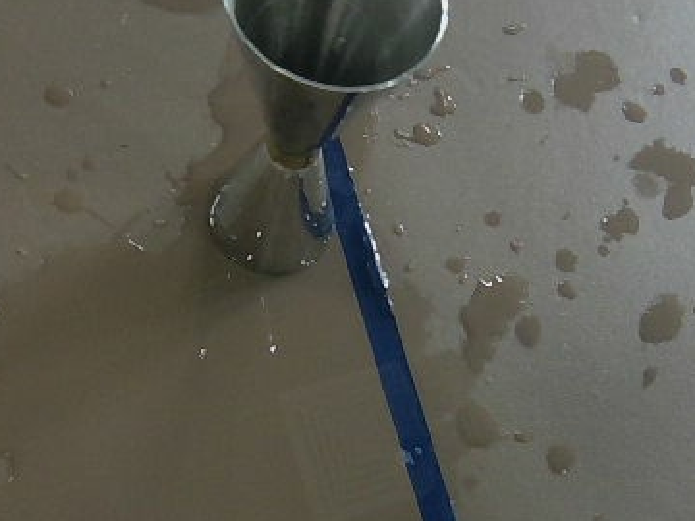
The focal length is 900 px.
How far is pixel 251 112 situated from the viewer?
308 millimetres

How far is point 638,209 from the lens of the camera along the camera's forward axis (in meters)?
0.327

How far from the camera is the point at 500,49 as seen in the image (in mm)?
340

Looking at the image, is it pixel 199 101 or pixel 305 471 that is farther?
pixel 199 101

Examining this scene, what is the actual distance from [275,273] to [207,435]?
0.182 feet

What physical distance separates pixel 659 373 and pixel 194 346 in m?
0.158

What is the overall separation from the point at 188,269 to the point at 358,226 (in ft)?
0.191

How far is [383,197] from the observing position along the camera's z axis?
1.008 feet

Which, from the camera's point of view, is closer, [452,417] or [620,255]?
[452,417]

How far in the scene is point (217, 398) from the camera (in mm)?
271

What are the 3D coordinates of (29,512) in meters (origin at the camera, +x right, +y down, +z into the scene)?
(-0.088, 0.070, 0.250)

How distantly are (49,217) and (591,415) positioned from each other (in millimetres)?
185

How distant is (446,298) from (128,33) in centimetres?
13.9

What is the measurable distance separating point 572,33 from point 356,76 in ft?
0.524

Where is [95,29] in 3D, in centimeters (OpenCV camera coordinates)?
(-8.4, -7.7, 30.7)

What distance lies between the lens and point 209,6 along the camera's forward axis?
320 mm

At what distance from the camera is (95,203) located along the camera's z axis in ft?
0.936

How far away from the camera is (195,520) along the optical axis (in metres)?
0.258

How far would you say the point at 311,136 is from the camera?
0.220 metres

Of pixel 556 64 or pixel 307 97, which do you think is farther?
pixel 556 64

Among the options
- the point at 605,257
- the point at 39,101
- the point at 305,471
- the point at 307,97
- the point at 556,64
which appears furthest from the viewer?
the point at 556,64

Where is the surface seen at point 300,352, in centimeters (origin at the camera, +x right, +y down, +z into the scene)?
(-1.5, 2.9, 28.2)

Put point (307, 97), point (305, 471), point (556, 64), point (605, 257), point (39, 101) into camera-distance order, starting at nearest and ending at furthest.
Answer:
point (307, 97) → point (305, 471) → point (39, 101) → point (605, 257) → point (556, 64)
